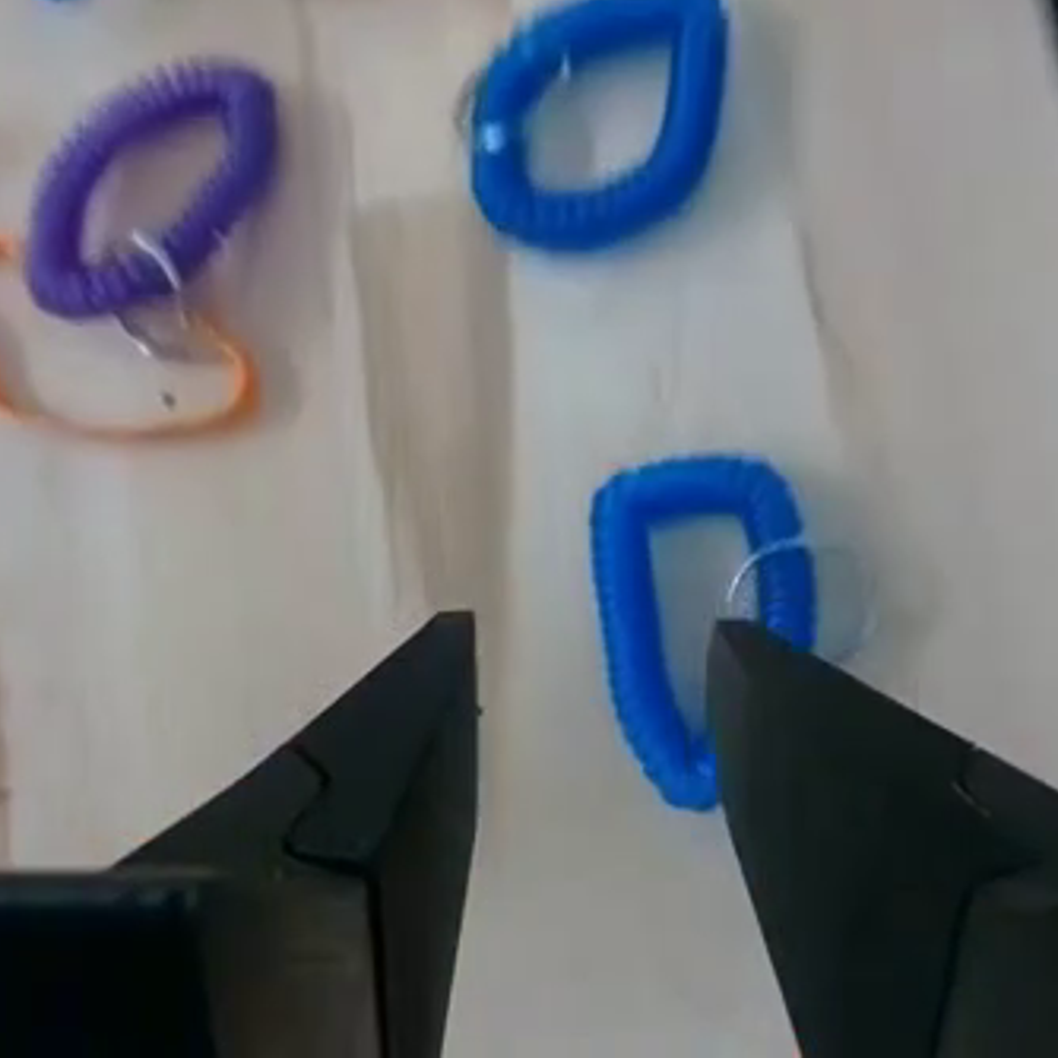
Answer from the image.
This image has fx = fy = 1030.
If the blue coil at pixel (x=654, y=11) and the purple coil at pixel (x=216, y=90) traded places in a tray, with the purple coil at pixel (x=216, y=90) moving to where the blue coil at pixel (x=654, y=11) is, which way in the image would the purple coil at pixel (x=216, y=90) move, right or left?
right
If someone who confuses left with right were asked to point at the object on the right here, which would they point at, the blue coil at pixel (x=654, y=11) or the purple coil at pixel (x=216, y=90)?
the purple coil
